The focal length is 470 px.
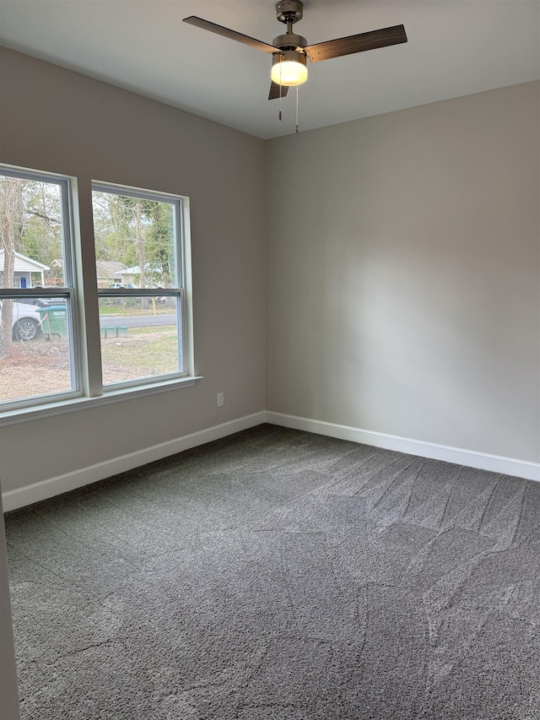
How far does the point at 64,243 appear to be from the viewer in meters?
3.22

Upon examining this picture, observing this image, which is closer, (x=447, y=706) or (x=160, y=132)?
(x=447, y=706)

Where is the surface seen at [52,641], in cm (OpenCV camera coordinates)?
(-89, 115, 193)

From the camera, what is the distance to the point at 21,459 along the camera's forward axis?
3.02 meters

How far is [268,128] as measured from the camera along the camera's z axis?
426cm

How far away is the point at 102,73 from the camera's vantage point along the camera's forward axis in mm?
3086

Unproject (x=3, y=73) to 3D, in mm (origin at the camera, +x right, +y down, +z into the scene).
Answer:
(-1544, -1664, 2746)

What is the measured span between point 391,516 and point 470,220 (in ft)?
7.42

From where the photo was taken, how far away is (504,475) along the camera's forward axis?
3.58 meters

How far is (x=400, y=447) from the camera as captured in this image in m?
4.11

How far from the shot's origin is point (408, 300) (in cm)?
394

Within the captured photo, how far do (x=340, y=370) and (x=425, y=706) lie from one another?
3.00 metres

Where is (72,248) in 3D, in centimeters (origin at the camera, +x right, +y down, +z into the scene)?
(-136, -76, 325)

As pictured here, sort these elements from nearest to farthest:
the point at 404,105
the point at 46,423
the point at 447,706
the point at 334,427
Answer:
the point at 447,706 → the point at 46,423 → the point at 404,105 → the point at 334,427

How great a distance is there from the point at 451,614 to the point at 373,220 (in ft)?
9.98

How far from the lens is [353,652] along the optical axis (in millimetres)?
1876

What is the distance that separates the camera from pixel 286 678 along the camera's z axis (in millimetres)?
1750

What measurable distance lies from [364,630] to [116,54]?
3344mm

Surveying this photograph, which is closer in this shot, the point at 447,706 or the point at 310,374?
the point at 447,706

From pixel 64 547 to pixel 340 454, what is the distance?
2.26 m

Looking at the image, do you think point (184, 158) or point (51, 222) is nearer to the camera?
point (51, 222)

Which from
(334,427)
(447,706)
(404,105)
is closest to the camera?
(447,706)

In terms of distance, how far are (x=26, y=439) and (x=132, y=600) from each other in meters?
1.40
